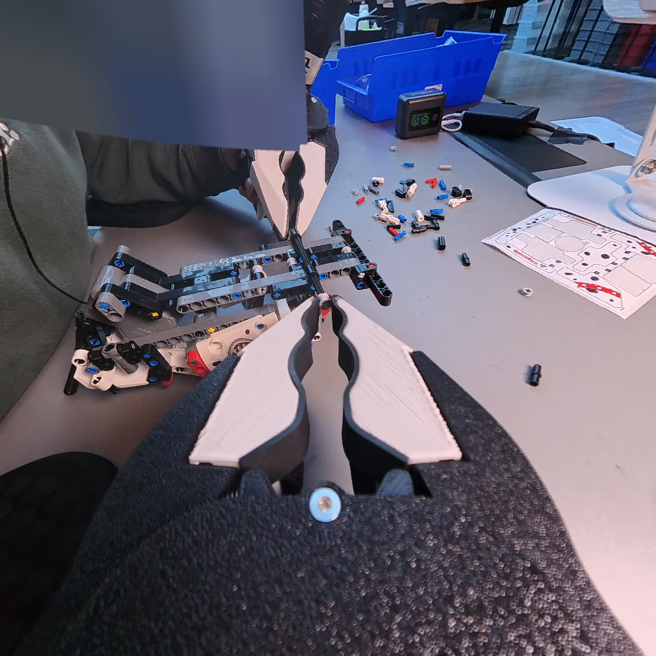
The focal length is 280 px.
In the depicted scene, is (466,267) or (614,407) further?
(466,267)

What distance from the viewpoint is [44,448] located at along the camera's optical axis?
18.9cm

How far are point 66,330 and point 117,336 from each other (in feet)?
0.498

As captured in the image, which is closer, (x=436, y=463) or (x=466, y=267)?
(x=436, y=463)

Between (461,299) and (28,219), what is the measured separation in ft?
1.227

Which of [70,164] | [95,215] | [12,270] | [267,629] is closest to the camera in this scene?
[267,629]

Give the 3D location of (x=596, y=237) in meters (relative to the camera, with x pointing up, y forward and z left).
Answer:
(0.088, 0.268, -0.262)

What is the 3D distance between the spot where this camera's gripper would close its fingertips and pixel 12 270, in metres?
0.258

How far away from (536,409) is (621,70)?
5.452 metres

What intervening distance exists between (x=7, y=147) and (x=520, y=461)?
371 millimetres

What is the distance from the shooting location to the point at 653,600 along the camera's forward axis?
119mm

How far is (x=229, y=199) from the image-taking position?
0.415 meters

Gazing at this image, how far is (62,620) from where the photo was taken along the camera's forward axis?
4.2cm

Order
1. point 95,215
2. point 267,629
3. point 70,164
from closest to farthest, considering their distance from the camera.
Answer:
point 267,629 → point 70,164 → point 95,215

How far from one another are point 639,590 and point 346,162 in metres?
0.536

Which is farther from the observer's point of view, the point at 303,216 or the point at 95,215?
the point at 95,215

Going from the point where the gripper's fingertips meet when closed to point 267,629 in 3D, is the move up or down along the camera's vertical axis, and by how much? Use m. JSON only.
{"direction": "down", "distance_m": 0.056}

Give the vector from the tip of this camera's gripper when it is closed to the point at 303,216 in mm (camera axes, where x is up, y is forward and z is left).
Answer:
(73, 61, 19)

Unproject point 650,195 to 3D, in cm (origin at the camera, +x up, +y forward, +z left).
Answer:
(14.4, 30.1, -35.2)

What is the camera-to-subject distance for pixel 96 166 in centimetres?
32.9

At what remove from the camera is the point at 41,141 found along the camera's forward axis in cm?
24.4

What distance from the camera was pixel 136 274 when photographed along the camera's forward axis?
17.0 centimetres

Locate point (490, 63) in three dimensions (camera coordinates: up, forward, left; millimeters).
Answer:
(545, 566, -333)

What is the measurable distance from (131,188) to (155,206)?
0.121 ft

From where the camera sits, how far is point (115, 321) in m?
0.154

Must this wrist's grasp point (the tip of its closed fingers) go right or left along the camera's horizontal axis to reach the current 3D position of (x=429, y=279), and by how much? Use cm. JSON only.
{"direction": "right", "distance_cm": 9.7}

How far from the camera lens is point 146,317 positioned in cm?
16.7
